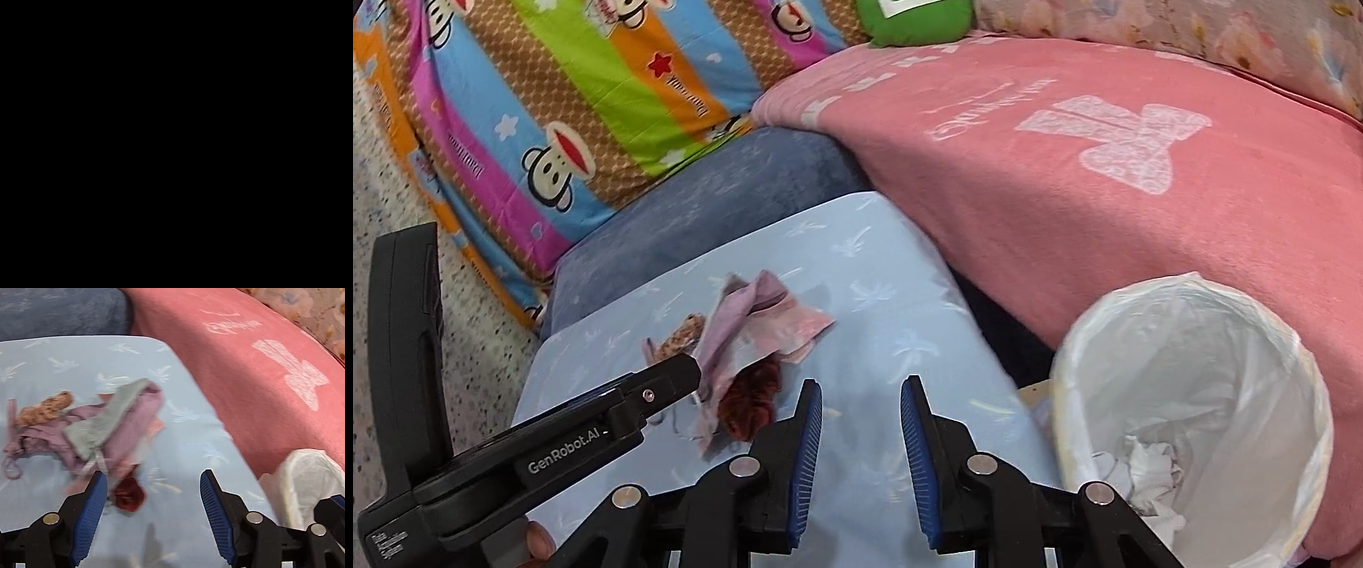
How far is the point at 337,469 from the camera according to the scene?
0.364 metres

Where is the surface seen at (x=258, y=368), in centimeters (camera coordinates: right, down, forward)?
(18.0, -12.1, 43.2)

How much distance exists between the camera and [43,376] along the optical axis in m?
0.286

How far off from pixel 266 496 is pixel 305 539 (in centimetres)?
27.3

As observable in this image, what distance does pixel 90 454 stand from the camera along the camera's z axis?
0.586 feet

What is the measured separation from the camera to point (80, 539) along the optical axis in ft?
0.241

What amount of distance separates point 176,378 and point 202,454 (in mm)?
151

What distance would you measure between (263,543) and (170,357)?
0.398 metres

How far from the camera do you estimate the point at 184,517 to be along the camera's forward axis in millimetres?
236

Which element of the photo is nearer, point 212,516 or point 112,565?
point 212,516

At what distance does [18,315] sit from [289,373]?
0.654m

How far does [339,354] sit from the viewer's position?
2.525ft

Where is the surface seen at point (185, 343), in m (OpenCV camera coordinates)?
(0.034, -0.204, 0.519)

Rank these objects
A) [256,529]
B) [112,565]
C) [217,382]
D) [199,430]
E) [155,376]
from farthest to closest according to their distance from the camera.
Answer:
1. [217,382]
2. [155,376]
3. [199,430]
4. [112,565]
5. [256,529]

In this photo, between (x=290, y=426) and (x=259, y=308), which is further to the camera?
(x=259, y=308)

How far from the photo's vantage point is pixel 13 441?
7.85 inches

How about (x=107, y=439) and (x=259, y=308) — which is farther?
(x=259, y=308)

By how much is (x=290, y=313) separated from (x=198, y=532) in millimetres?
1036

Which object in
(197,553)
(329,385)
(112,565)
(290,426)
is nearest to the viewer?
(112,565)

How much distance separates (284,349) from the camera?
564mm

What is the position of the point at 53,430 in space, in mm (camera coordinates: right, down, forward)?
(-122, 3, 208)

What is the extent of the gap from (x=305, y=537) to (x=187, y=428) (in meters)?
0.256

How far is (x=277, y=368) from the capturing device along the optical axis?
449 millimetres
